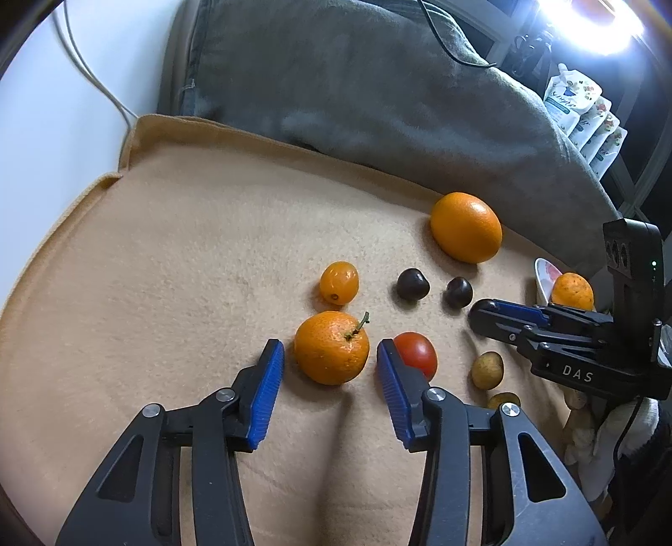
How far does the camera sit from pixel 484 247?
0.207m

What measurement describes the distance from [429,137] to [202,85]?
0.235 meters

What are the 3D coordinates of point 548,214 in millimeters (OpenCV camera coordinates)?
(327, -97, 277)

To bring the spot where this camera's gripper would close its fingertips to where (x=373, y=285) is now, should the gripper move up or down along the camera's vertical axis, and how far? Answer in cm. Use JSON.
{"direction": "up", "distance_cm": 3.0}

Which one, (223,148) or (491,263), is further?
(491,263)

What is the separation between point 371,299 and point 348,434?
8.9 cm

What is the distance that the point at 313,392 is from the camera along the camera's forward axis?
12.2cm

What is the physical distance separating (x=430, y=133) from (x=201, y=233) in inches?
8.71

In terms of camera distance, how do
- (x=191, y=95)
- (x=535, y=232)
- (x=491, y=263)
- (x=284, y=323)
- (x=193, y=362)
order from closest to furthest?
(x=193, y=362)
(x=284, y=323)
(x=191, y=95)
(x=491, y=263)
(x=535, y=232)

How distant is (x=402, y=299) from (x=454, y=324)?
49 mm

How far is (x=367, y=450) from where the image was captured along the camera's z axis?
0.109 metres

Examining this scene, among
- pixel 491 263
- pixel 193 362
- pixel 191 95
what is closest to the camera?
pixel 193 362

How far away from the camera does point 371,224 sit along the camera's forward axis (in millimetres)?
219

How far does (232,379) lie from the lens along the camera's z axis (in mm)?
111

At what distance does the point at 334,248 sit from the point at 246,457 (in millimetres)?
146

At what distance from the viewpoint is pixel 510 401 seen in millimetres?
127

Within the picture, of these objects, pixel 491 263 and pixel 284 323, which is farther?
pixel 491 263

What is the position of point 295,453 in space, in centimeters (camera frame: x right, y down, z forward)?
(-1.7, 8.1, 9.9)

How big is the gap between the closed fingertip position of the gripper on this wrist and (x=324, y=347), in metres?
0.019

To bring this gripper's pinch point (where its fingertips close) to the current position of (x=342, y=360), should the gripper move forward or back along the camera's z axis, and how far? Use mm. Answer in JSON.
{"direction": "back", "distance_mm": 18}

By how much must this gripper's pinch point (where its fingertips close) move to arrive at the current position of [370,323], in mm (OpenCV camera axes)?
(25, -7, 29)

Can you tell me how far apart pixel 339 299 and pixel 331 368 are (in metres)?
0.049

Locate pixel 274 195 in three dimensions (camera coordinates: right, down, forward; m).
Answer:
(-0.046, -0.068, 0.201)

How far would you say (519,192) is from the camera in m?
0.249

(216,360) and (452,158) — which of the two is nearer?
(216,360)

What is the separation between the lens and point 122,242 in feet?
0.422

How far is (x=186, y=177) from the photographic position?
182mm
